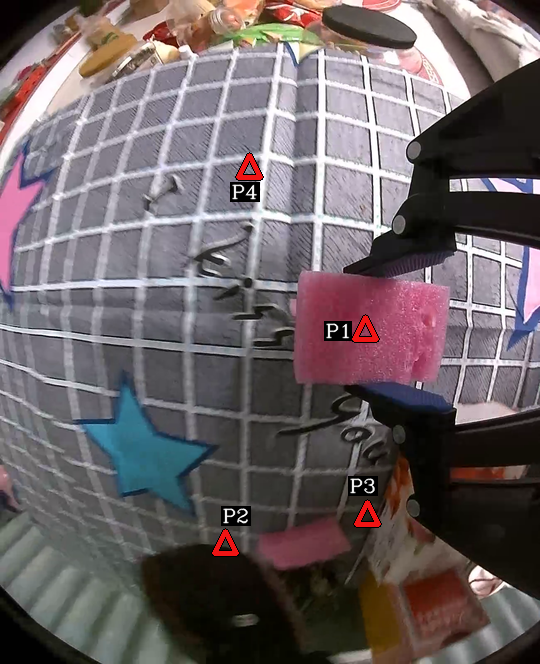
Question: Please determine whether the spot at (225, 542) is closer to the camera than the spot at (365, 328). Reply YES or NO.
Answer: NO

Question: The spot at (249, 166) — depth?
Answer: 14.4cm

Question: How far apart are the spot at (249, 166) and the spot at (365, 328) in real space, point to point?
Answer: 12.9cm

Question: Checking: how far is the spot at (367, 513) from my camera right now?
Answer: 17.1cm

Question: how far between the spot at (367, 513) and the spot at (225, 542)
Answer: 13.7cm

